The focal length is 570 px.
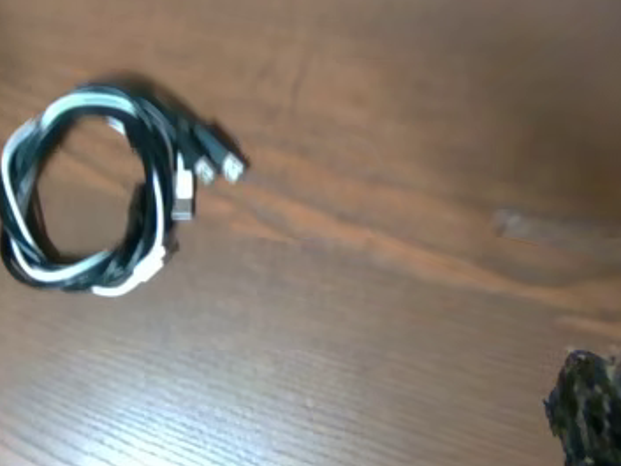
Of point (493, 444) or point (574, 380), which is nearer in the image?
point (574, 380)

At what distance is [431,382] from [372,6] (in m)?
0.22

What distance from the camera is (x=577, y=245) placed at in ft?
1.02

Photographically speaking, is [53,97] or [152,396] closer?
[152,396]

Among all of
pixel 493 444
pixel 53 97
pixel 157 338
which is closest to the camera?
pixel 493 444

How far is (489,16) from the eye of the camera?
1.099 ft

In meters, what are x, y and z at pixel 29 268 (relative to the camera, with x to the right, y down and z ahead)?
(-0.163, 0.021, 0.317)

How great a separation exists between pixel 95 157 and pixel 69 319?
10.0 cm

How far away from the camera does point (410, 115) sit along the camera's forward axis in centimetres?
33.0

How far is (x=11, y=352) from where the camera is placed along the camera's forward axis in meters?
0.33

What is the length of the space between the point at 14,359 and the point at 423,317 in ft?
0.79

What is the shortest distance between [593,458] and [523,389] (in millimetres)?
226

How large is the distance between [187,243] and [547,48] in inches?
9.13

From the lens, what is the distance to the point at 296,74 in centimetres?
34.0

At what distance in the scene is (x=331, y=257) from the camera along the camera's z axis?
32.2 centimetres

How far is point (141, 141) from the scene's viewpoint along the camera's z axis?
326 mm

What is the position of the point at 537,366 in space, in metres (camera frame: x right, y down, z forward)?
(0.114, 0.068, 0.305)

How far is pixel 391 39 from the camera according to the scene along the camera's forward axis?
0.34 metres

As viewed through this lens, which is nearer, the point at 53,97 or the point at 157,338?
the point at 157,338

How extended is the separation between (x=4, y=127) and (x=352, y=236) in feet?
0.77

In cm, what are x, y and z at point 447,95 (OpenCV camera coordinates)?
(7.7, -7.8, 33.0)

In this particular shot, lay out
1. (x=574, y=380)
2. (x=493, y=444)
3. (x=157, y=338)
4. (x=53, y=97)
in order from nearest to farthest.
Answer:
(x=574, y=380) < (x=493, y=444) < (x=157, y=338) < (x=53, y=97)

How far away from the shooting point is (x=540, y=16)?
1.091ft
